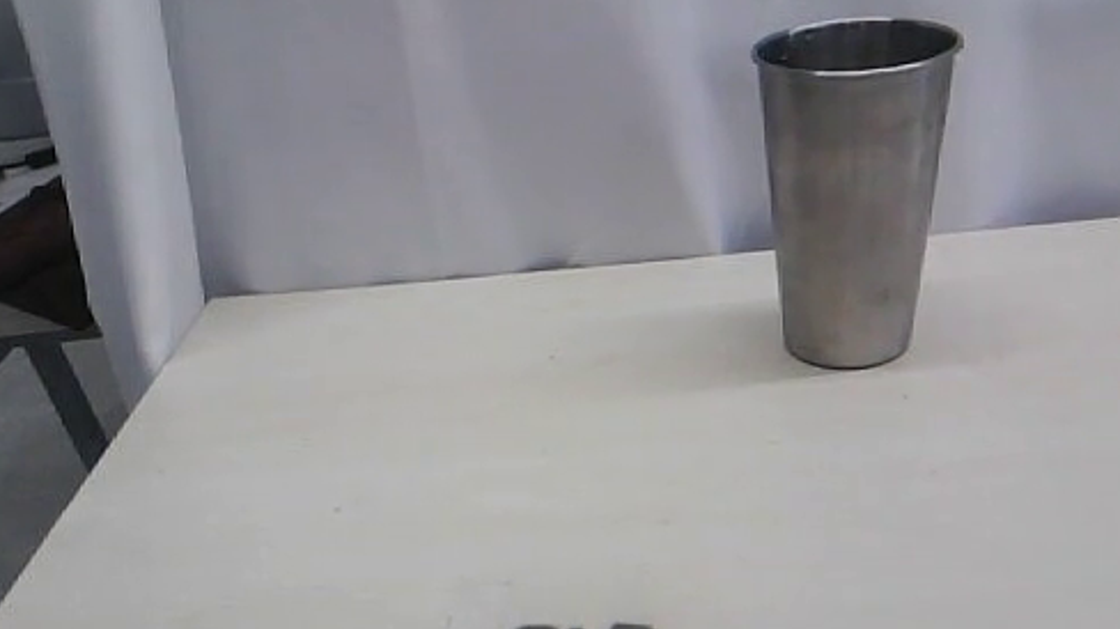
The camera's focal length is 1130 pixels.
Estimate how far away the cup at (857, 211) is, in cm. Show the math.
Physical size ≈ 16.0 cm
Endpoints: (857, 19), (857, 368)
Apparent size = 368 − 19 = 349 px
Distance = focal length × physical size / apparent size = 1130 × 16.0 / 349 = 51.8 cm
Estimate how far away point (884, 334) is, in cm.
54.5
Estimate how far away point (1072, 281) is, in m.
0.606
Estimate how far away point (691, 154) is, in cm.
64.8
